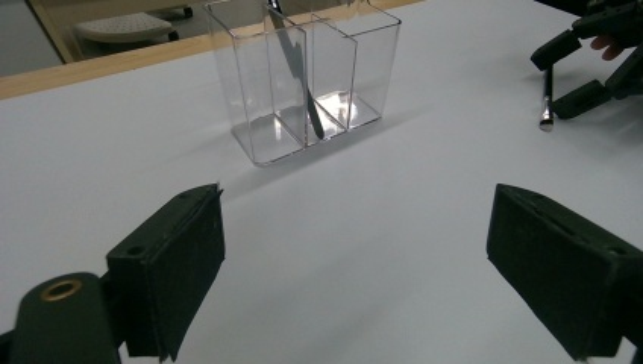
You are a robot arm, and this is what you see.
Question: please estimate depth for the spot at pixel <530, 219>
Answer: 3.1 in

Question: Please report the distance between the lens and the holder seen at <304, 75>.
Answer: 8.7 in

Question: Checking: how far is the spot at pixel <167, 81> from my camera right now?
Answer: 13.3 in

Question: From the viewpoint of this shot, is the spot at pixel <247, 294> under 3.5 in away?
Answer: No

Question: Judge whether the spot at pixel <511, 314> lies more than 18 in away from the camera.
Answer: No

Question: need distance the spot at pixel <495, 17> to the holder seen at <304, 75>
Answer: 16.1 in

